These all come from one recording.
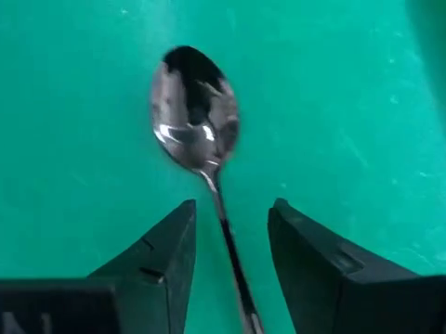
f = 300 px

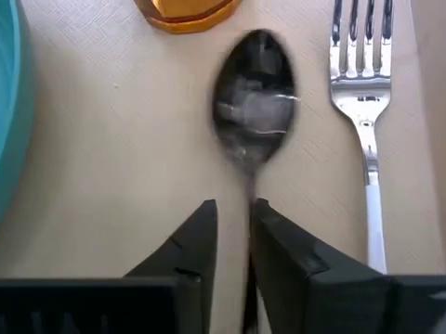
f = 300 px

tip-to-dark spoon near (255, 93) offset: 1 centimetre right; 4 centimetres up; 3 centimetres forward
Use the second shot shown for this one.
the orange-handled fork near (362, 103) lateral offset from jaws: 5 centimetres right
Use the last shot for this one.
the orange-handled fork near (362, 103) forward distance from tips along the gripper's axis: 3 centimetres
